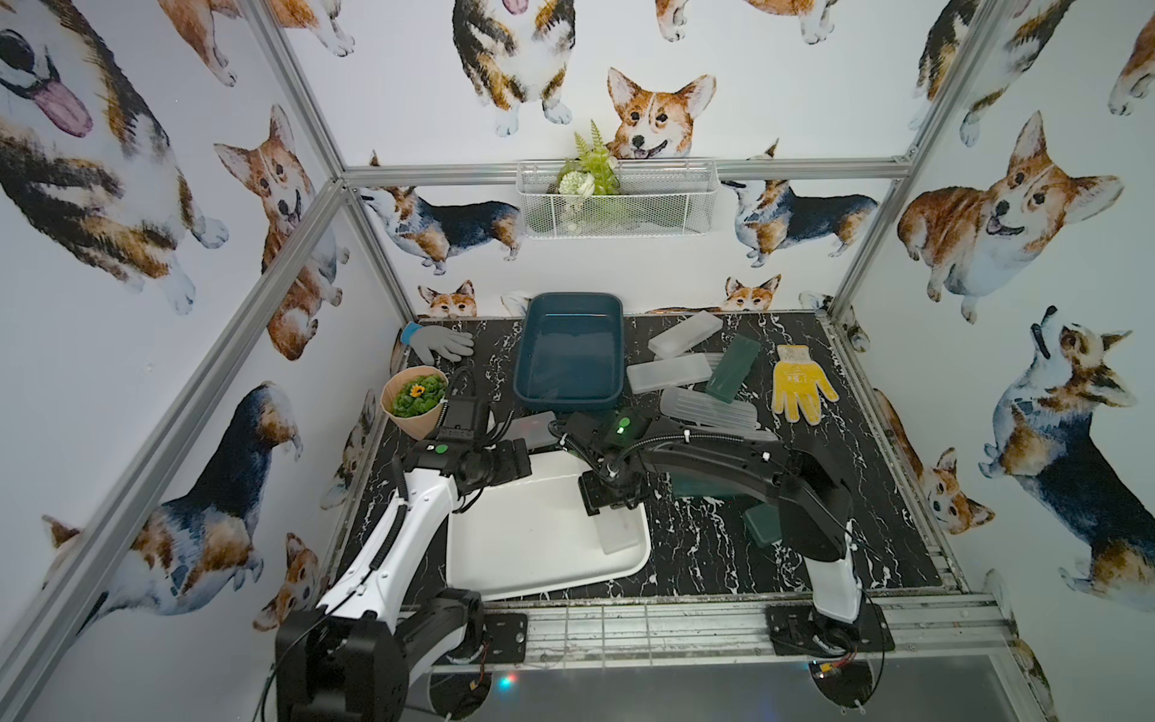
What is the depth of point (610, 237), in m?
0.933
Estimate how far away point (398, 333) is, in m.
1.226
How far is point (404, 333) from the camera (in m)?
1.224
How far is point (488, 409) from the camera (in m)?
0.689
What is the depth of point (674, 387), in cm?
106.7
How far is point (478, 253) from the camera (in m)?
1.132
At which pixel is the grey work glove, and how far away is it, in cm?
(429, 340), 118.5 cm
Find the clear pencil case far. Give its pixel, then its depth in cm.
(672, 340), 113.9 cm
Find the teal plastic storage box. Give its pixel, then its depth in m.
(569, 351), 1.159 m
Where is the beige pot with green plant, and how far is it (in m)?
(407, 392), 0.932 m
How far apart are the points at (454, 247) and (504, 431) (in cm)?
59.9
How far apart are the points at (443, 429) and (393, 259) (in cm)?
66.4
